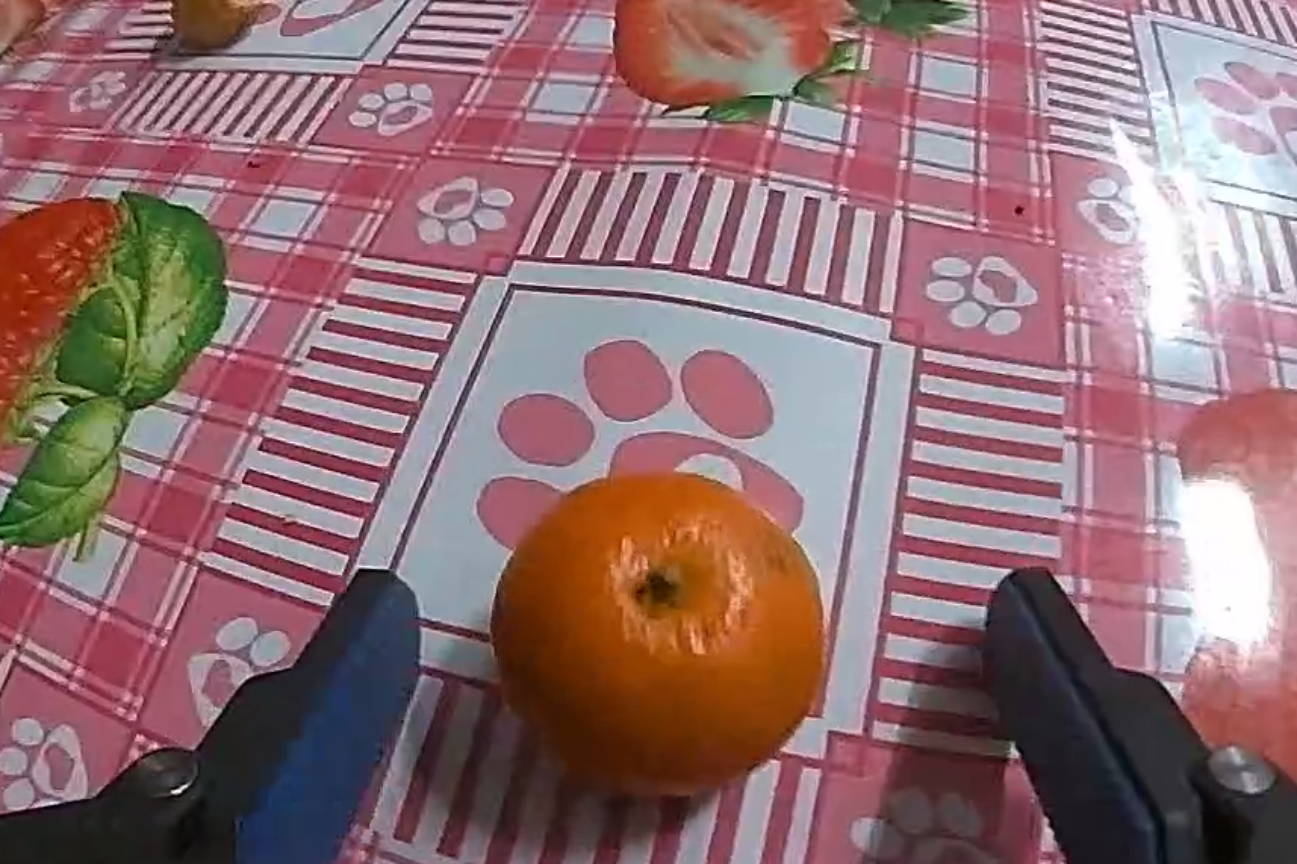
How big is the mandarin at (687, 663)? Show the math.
Physical span ≈ 3.7 cm
Opposite edges: (554, 504), (768, 760)
Apparent span = √((768 - 554)² + (760 - 504)²) = 334 px
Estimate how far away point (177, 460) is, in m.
0.141
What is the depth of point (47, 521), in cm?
13.3
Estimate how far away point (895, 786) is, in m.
0.109
